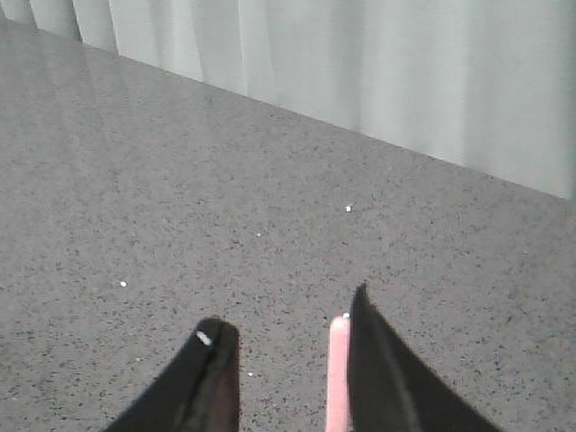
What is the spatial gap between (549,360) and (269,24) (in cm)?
49.1

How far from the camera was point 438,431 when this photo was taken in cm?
7.4

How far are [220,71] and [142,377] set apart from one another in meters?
0.517

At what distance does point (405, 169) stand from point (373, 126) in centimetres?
8.7

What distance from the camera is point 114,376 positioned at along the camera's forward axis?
1.407 ft

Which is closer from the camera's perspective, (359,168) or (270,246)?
(270,246)

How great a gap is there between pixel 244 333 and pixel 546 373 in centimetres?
21.7

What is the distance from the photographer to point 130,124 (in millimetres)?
760

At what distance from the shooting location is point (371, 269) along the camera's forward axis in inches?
20.26

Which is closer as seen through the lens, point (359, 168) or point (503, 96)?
point (503, 96)

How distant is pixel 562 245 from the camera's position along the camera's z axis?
534mm

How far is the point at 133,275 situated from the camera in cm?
51.8

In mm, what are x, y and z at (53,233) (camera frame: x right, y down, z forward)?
(-227, 17, 573)

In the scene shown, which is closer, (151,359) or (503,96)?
(151,359)

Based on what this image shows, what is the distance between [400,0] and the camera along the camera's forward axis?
0.612 metres

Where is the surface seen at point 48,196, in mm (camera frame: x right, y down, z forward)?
(-255, -21, 627)

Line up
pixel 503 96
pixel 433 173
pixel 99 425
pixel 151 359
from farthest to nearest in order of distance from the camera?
pixel 433 173 → pixel 503 96 → pixel 151 359 → pixel 99 425

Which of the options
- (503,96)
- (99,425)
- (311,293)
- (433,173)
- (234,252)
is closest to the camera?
(99,425)

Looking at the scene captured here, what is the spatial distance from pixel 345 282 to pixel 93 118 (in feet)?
1.483

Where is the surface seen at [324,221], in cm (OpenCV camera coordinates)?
(3.5, 0.5, 57.4)

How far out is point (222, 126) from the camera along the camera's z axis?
0.744 meters

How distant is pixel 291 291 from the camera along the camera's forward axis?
49.5cm
